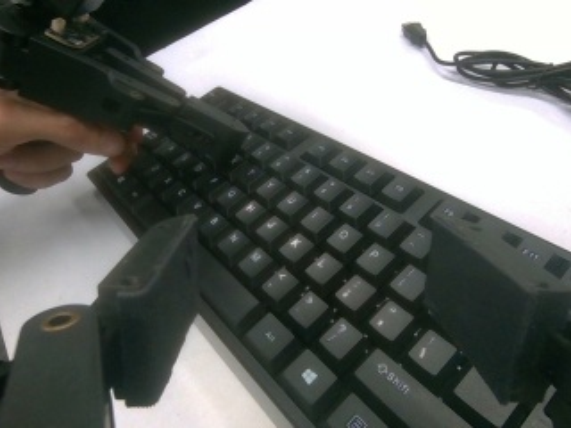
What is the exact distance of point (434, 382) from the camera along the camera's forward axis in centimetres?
13.9

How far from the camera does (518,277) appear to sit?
69 millimetres

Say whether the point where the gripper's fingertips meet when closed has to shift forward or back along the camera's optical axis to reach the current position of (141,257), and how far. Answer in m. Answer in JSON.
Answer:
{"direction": "back", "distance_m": 0.035}

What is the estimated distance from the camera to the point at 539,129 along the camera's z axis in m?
0.241

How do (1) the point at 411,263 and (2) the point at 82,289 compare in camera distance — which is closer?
(1) the point at 411,263

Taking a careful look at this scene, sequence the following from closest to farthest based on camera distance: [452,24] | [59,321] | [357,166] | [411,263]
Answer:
[59,321], [411,263], [357,166], [452,24]

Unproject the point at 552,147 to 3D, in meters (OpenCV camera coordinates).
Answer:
(0.157, -0.039, 0.230)

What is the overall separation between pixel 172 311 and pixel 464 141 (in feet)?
0.746

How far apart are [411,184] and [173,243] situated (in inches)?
5.82

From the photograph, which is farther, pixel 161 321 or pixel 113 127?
pixel 113 127

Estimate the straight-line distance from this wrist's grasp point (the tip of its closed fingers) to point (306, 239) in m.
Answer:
0.080

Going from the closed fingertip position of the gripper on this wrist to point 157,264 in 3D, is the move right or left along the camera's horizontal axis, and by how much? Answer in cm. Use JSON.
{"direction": "left", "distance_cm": 3.1}

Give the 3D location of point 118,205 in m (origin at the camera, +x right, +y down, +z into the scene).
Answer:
(-0.109, -0.005, 0.252)

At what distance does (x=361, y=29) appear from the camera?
1.264 feet

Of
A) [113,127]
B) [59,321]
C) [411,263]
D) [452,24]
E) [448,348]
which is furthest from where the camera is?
[452,24]

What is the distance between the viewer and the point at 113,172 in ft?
0.888

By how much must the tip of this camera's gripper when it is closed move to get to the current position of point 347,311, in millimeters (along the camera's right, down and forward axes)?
(19, 34, 51)

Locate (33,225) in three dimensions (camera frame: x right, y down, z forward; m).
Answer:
(-0.185, 0.009, 0.279)

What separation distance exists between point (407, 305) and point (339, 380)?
0.041 meters

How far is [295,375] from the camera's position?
15.0cm

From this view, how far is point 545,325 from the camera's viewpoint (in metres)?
0.066

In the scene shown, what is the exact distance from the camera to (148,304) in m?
0.067

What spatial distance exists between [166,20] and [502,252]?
1.708 ft

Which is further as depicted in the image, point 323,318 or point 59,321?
point 323,318

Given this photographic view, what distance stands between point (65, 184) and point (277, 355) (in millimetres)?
242

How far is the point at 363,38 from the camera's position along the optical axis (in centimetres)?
37.1

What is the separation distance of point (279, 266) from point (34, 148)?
0.161 metres
